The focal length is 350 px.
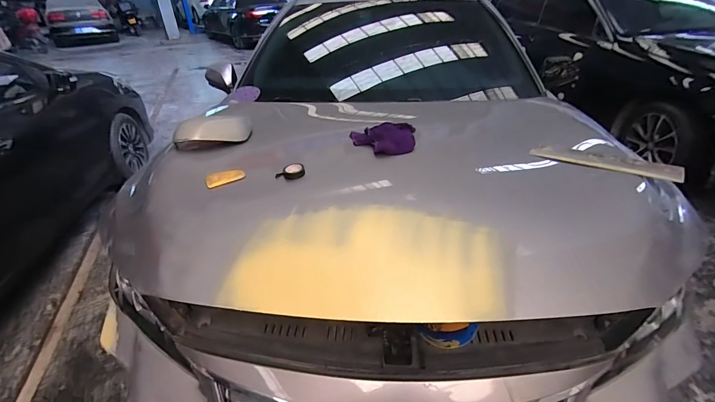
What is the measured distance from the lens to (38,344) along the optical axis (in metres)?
1.719

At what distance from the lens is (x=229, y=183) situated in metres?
0.909

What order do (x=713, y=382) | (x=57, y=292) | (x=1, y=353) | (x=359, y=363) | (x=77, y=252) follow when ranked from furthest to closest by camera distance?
(x=77, y=252), (x=57, y=292), (x=1, y=353), (x=713, y=382), (x=359, y=363)

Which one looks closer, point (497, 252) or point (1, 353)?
point (497, 252)

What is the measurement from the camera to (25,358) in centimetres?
164.9

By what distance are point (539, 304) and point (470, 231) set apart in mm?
182

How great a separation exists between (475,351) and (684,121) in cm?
239.4

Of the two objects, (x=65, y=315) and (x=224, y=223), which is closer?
(x=224, y=223)

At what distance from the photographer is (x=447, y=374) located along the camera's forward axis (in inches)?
27.94

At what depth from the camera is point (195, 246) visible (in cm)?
73.1

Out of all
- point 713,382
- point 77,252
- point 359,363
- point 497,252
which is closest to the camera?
point 497,252

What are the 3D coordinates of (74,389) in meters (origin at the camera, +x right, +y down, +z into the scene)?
(-1.213, 0.808, 1.484)

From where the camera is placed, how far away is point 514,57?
176.8cm

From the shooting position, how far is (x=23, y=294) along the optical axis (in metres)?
1.881

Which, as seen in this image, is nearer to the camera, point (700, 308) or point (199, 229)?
point (199, 229)

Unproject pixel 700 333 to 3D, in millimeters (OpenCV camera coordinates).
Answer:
(1636, 631, 1653)

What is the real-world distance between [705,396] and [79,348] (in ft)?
9.141

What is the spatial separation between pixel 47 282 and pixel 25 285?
0.136 meters

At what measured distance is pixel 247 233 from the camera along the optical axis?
0.760 metres

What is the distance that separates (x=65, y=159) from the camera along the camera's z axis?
7.325 ft

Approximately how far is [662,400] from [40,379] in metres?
2.311

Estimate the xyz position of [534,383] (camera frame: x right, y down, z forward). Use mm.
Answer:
(392, 406, 769)

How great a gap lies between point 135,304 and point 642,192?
1.346m
